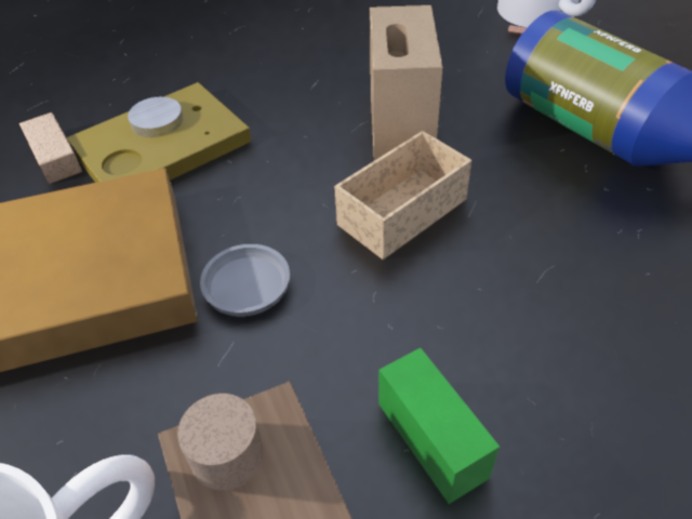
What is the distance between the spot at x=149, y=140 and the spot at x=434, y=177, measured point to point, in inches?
8.2
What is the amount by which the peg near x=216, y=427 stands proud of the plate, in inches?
1.0
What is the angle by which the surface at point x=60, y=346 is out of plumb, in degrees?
0
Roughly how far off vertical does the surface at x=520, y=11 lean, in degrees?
0
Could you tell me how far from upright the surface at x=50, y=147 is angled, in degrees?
90
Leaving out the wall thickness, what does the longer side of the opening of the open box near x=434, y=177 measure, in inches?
3.0
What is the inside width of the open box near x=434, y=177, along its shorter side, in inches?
1.5
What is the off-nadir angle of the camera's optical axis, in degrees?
42
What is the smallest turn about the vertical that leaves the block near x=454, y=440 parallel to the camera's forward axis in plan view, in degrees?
28
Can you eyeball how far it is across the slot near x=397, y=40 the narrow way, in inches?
0.6
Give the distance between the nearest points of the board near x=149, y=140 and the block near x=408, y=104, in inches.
3.6
